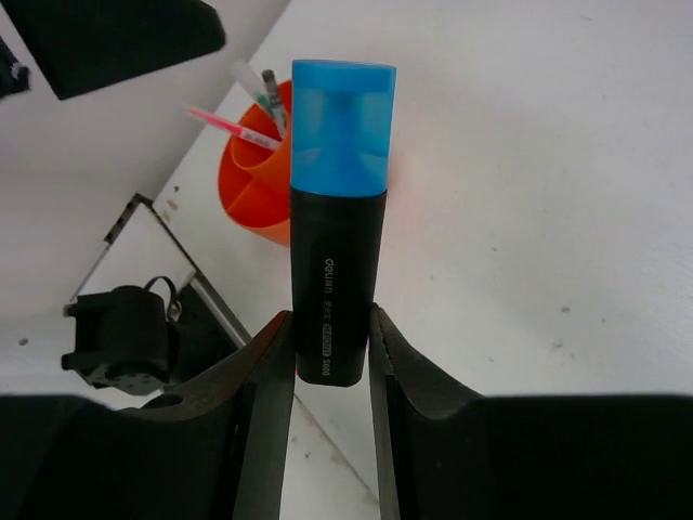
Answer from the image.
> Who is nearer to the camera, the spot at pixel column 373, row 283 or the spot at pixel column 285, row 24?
spot at pixel column 373, row 283
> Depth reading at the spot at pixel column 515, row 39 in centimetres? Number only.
38.9
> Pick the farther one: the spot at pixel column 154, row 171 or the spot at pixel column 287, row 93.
spot at pixel column 154, row 171
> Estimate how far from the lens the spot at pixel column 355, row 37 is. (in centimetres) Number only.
50.2
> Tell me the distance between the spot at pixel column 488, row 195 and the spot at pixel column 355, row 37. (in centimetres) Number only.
27.6
